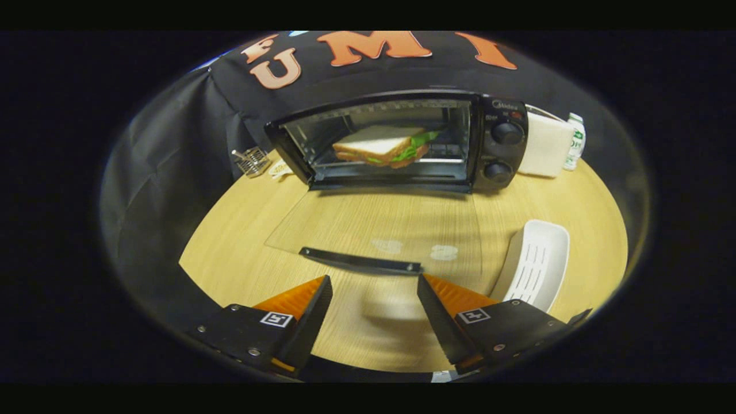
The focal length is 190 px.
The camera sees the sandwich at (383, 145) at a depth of 246 millimeters.
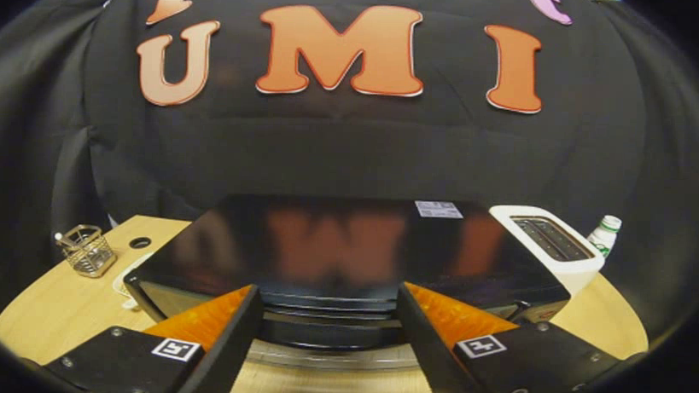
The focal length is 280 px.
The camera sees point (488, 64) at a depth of 597 millimeters.
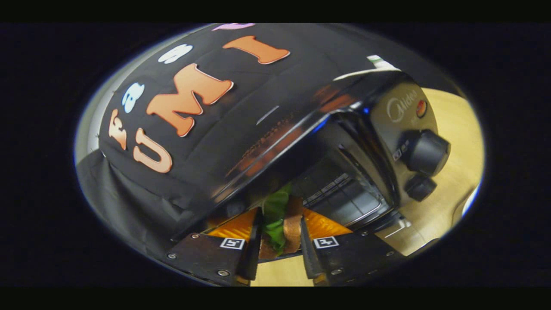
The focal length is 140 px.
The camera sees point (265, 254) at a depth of 99 millimeters.
